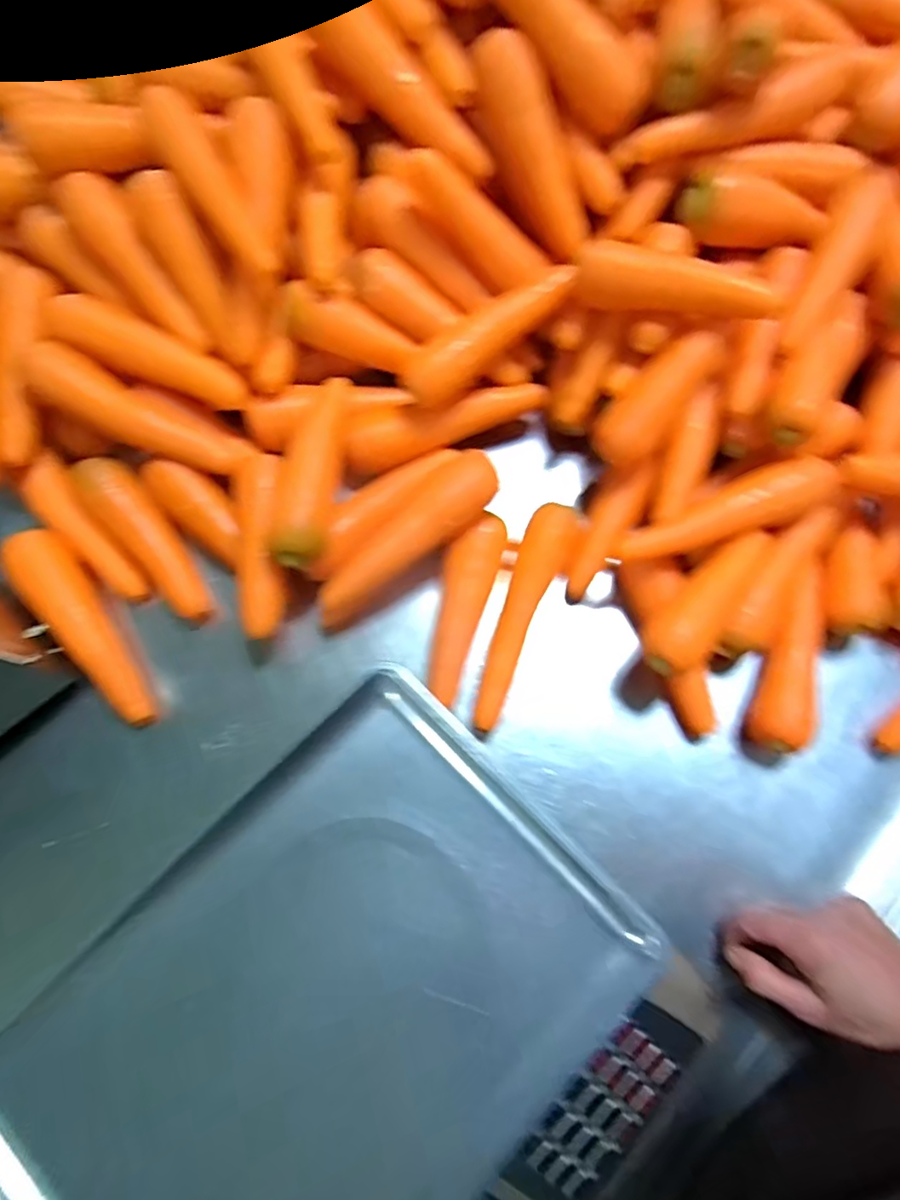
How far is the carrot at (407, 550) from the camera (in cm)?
46.9
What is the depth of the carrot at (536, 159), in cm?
51.1
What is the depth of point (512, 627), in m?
0.469
